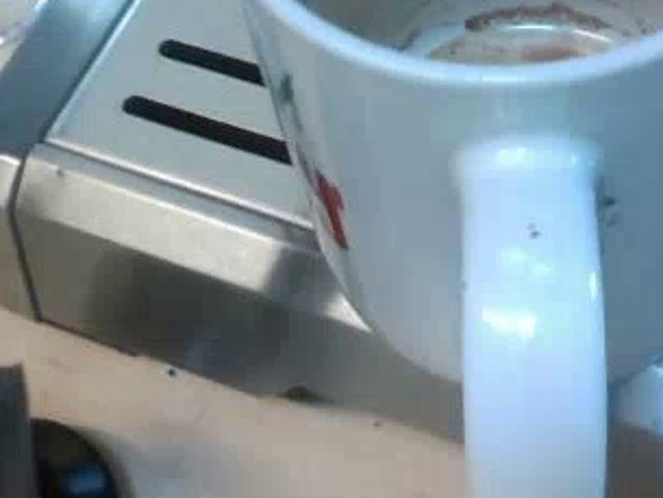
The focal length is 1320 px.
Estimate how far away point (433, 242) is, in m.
0.189
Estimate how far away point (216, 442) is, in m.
0.293
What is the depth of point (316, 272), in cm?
25.3
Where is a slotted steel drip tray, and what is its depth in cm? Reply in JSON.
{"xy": [159, 242], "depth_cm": 26.2}
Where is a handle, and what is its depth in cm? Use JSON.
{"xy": [531, 270], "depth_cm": 15.4}
